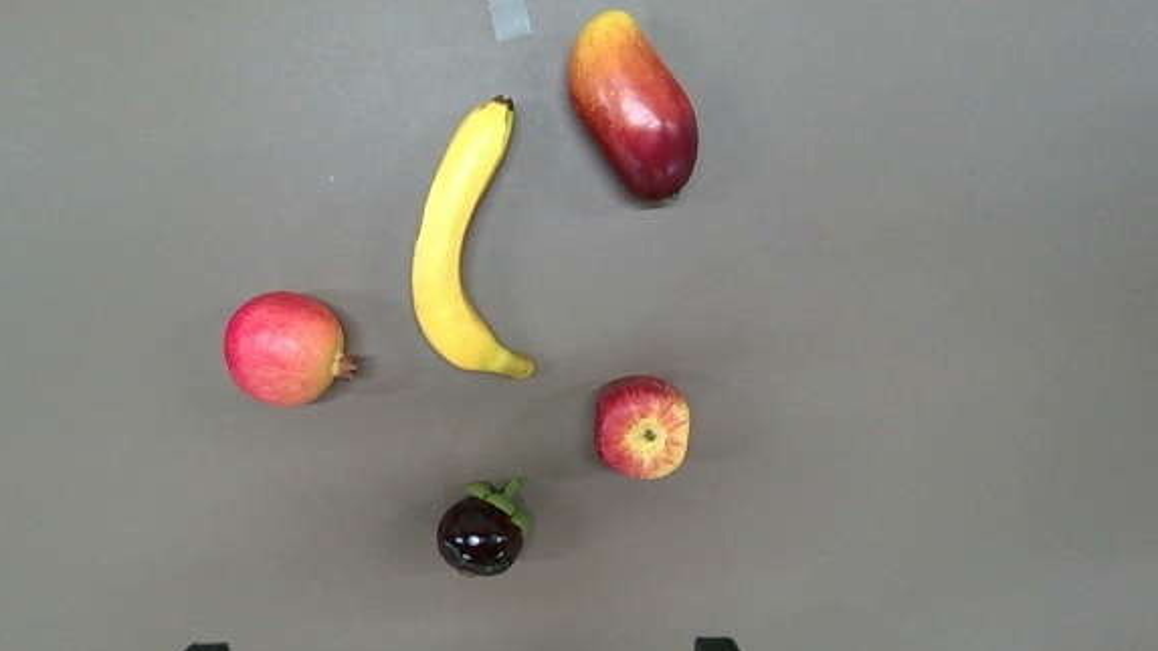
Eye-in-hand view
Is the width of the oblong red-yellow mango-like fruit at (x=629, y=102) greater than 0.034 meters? yep
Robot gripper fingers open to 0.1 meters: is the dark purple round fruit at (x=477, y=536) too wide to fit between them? nope
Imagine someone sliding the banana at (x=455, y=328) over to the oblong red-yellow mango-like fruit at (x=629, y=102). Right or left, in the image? right
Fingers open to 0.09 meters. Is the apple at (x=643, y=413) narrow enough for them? yep
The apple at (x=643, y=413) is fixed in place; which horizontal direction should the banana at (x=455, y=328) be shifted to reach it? right
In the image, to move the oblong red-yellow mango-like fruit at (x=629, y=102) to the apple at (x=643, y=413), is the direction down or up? down
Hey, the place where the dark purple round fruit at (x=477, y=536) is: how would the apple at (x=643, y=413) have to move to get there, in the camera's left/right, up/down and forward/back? left by 0.110 meters; down by 0.088 meters; forward by 0.032 meters
